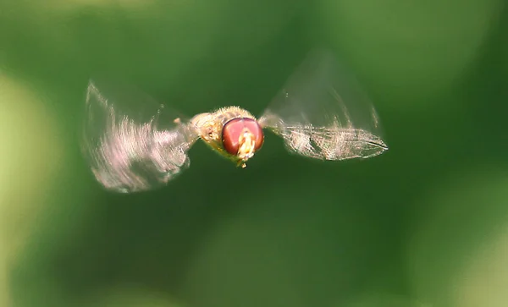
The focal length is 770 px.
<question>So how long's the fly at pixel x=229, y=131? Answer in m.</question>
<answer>Around 0.018 meters long.</answer>
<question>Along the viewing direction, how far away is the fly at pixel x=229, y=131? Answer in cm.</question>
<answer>Roughly 4.6 centimeters from the viewpoint.</answer>
